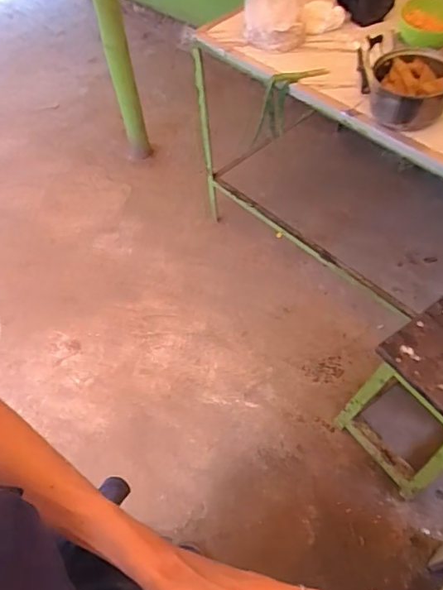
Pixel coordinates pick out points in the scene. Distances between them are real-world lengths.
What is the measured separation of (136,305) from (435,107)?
43.97 inches

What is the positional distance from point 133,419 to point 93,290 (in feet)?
1.841

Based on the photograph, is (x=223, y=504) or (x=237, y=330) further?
(x=237, y=330)

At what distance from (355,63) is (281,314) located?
2.649 ft

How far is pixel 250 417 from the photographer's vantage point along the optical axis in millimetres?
1462

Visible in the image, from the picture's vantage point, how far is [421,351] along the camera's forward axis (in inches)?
41.77

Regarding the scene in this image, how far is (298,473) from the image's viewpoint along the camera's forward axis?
1.369 m

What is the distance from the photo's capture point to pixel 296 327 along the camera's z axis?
1665 millimetres

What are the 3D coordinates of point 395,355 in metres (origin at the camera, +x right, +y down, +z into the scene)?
(0.386, 0.136, 1.050)

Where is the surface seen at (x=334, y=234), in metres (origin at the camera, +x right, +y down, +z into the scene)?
(0.471, -0.249, 1.989)

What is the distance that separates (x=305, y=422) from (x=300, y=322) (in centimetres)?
37.9

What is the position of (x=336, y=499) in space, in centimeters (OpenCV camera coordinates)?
(32.9, 58.6, 132.5)

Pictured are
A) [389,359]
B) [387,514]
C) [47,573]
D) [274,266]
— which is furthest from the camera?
[274,266]

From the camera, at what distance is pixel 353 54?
1.322 meters

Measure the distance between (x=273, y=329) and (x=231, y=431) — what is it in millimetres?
402

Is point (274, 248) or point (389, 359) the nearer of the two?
point (389, 359)

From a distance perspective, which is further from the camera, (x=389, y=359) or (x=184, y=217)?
(x=184, y=217)

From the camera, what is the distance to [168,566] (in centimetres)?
35.9

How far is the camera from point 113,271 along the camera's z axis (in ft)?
5.962

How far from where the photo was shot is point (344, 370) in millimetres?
1568

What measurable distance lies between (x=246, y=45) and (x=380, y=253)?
93.1 cm

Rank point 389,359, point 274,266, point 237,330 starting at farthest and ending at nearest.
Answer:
point 274,266
point 237,330
point 389,359

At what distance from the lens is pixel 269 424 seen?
1.445 m
